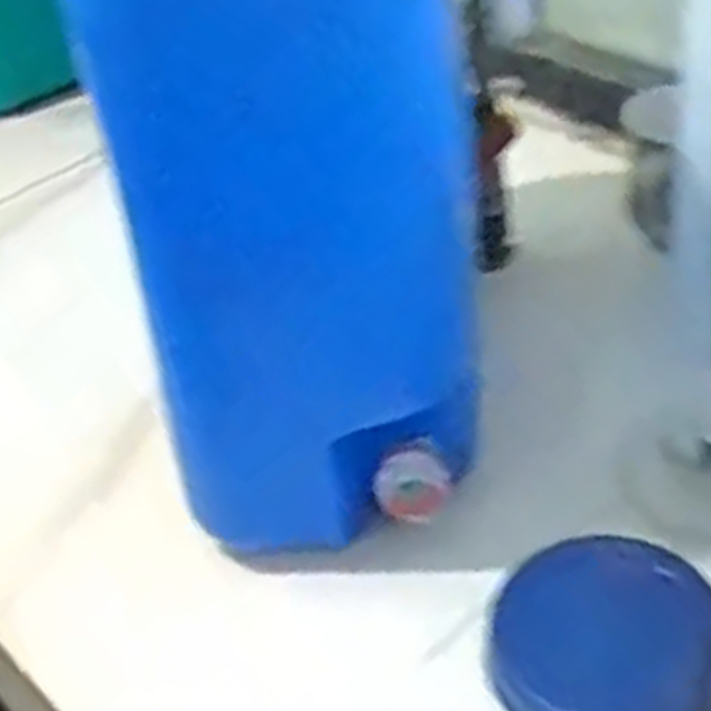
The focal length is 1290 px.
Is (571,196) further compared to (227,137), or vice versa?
(571,196)

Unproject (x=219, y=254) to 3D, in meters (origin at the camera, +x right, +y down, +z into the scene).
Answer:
(-0.066, -0.049, 0.628)

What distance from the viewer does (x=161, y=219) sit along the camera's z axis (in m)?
0.610

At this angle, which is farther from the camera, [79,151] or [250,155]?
[79,151]

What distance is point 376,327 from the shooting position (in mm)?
656

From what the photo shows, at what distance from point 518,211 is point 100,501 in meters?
0.376

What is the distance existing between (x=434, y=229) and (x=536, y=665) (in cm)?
22.2

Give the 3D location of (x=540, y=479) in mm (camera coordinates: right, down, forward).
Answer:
(109, 72, 770)

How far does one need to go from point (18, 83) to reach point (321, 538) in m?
1.056

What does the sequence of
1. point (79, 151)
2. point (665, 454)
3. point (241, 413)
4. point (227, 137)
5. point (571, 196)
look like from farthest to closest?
1. point (79, 151)
2. point (571, 196)
3. point (665, 454)
4. point (241, 413)
5. point (227, 137)

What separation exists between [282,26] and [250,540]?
0.287 metres

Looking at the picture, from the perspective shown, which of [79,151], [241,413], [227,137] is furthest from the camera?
[79,151]

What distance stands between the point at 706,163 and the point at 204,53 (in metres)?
0.257

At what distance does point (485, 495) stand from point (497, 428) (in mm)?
59

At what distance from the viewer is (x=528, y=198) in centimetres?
97.1

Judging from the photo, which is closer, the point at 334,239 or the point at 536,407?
the point at 334,239

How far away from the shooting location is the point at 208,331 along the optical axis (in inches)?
25.45

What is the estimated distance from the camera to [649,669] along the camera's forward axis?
24.99 inches

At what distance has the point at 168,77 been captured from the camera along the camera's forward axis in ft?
1.851

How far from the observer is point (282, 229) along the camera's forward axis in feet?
2.063

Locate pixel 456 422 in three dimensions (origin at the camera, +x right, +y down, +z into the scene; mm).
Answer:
(54, 36, 701)

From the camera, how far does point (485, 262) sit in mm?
923

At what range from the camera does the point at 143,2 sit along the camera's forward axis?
1.756ft
